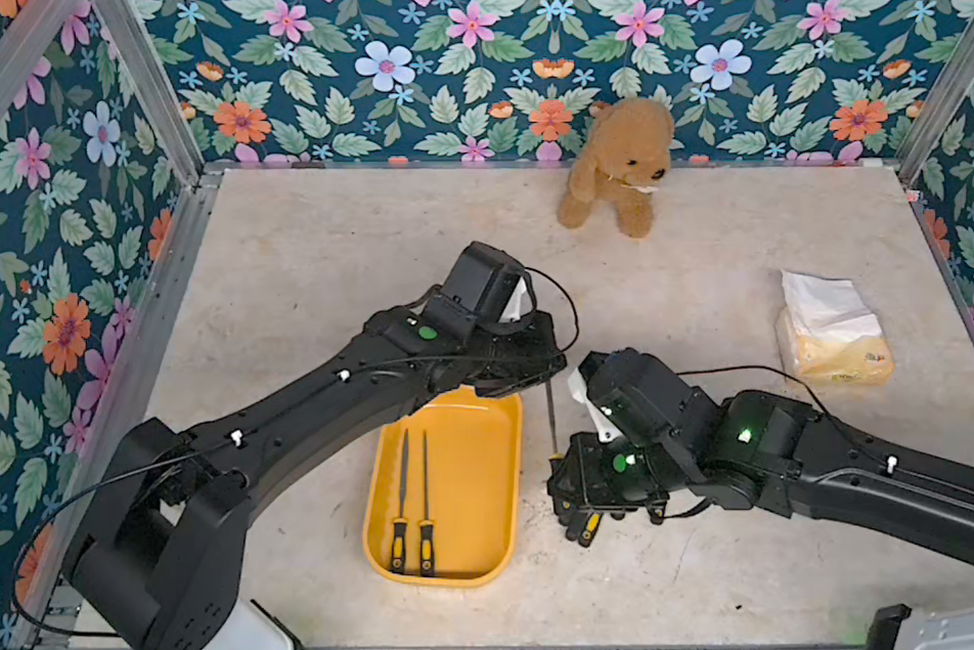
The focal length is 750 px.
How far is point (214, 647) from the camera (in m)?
0.536
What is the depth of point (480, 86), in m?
1.156
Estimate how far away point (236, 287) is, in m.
1.095
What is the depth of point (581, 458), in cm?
67.1
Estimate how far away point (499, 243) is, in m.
1.141
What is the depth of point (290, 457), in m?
0.499
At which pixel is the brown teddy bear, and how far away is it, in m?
(623, 161), 1.018 m
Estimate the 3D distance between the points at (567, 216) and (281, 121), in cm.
48.0
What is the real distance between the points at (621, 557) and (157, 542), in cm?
54.4
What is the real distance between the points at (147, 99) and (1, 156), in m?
0.321
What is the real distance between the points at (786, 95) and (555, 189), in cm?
38.8
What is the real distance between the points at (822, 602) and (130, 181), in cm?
105.9
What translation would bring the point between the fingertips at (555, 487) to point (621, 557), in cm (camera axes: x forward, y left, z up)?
8.8, -8.0, -10.8
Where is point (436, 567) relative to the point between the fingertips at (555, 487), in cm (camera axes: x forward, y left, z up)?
7.0, 12.8, -11.2
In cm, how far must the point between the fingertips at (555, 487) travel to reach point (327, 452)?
29.8
